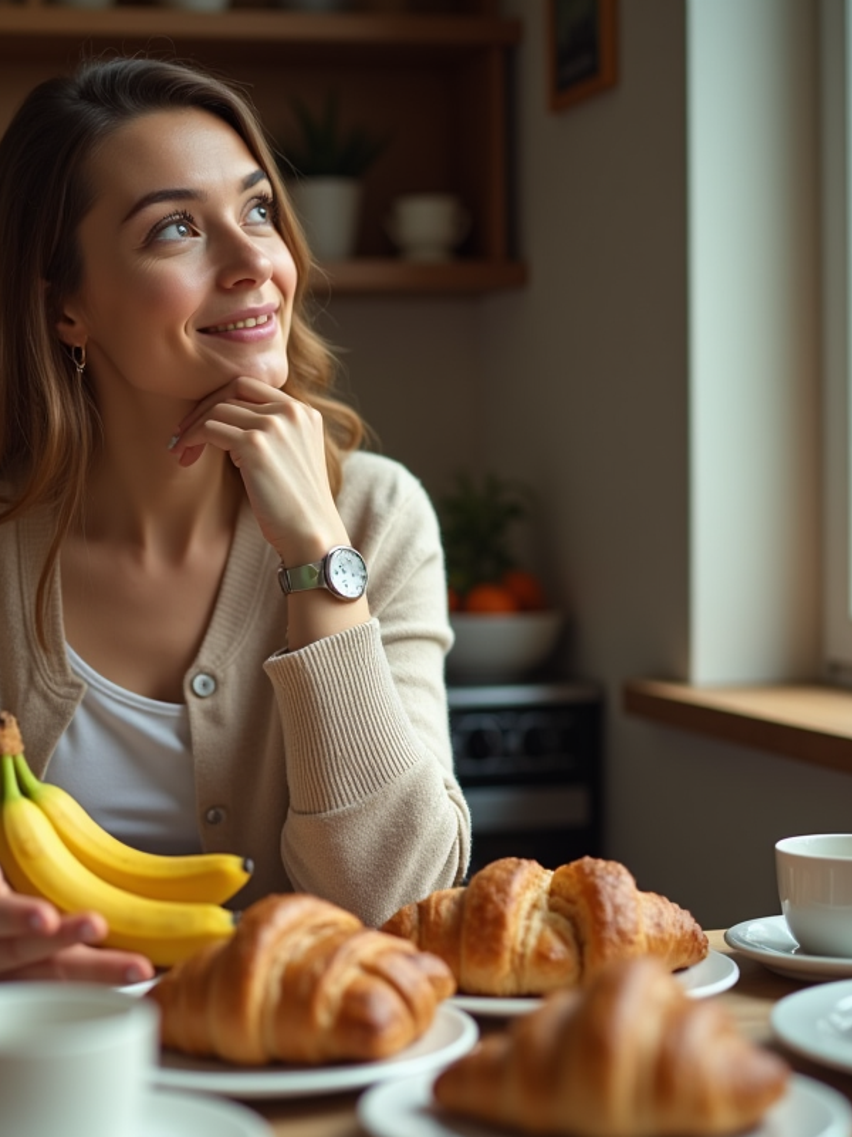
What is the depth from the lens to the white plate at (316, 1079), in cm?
78.5
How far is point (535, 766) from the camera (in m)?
2.768
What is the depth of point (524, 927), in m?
0.934
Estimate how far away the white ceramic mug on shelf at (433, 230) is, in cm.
317.4
